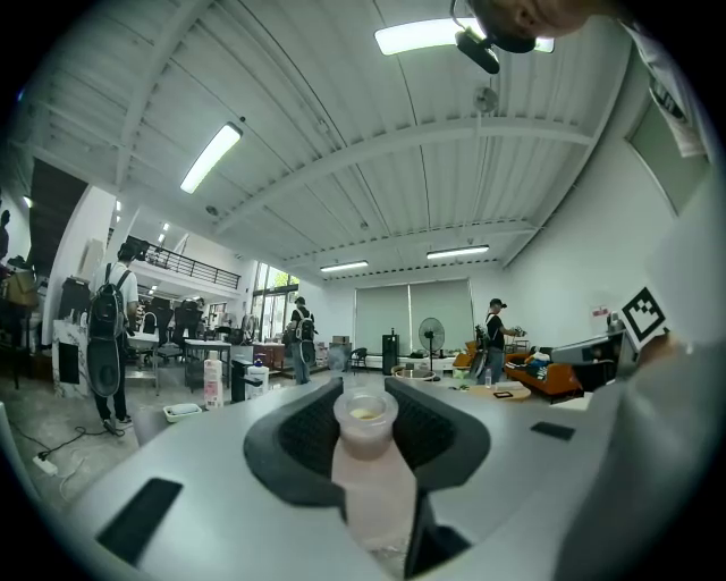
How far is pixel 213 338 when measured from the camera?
11.974 ft

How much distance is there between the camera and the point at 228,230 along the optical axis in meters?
3.016

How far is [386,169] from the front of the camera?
187.8 cm

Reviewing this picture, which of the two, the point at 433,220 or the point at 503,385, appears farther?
the point at 433,220

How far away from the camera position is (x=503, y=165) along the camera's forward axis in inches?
59.40

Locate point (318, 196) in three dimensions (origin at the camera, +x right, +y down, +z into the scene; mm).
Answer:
(-664, -1439, 2345)

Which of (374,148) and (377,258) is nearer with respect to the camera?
(374,148)

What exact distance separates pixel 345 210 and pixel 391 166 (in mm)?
1077

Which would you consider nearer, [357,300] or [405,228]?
[405,228]

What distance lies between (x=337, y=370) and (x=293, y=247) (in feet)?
12.598

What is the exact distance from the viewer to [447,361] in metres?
4.191

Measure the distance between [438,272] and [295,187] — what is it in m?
4.466

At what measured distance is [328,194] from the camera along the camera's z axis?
7.566 ft

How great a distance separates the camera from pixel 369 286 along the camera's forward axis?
5.767 meters

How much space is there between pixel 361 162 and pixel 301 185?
80.2 centimetres

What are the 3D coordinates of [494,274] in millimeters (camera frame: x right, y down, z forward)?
(3926, -548, 4375)

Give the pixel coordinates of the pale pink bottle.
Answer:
(371,482)

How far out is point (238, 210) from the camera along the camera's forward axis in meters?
2.321
